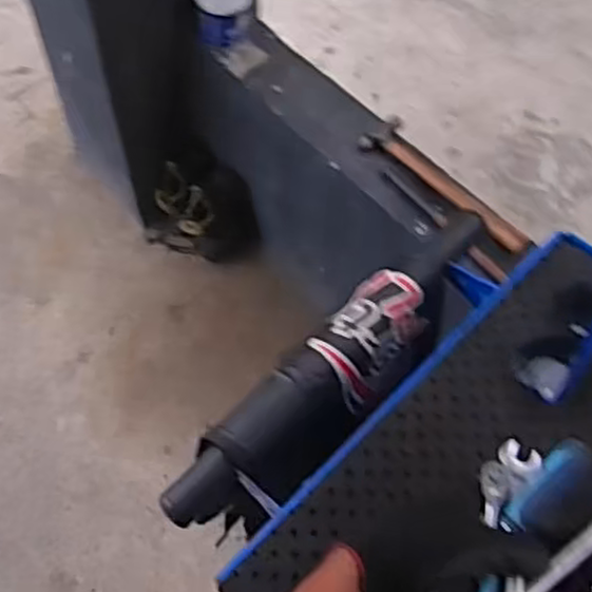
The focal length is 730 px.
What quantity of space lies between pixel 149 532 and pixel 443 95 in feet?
4.818

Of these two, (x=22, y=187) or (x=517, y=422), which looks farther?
(x=22, y=187)

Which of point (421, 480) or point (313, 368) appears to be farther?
point (313, 368)

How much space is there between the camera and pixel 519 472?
0.594 meters

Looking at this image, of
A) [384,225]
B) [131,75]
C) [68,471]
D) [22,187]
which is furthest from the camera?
[22,187]

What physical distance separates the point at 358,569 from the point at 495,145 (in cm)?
176.0

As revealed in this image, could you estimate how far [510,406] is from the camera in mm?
648

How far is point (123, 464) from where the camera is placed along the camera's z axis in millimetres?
1588

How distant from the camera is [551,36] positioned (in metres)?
2.308

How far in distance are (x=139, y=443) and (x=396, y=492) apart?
1.088 metres

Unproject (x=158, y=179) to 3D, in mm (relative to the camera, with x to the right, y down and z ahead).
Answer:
(-327, -277, 1688)

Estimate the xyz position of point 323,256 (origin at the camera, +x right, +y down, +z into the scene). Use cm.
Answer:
(5.4, -8.6, 155.6)

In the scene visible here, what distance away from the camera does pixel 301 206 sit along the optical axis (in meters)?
1.509

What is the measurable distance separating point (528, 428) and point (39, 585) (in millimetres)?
1199

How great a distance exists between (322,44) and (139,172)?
0.838 m

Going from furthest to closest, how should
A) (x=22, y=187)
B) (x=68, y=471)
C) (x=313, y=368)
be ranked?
(x=22, y=187), (x=68, y=471), (x=313, y=368)

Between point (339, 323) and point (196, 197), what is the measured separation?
1.057 meters

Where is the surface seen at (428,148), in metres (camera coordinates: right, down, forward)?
(0.360, -0.411, 2.031)

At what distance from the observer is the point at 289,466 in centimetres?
69.3

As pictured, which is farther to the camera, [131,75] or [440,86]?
[440,86]

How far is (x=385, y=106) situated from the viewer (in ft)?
6.991

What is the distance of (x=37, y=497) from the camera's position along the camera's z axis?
154.7cm

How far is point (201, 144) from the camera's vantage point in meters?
1.605
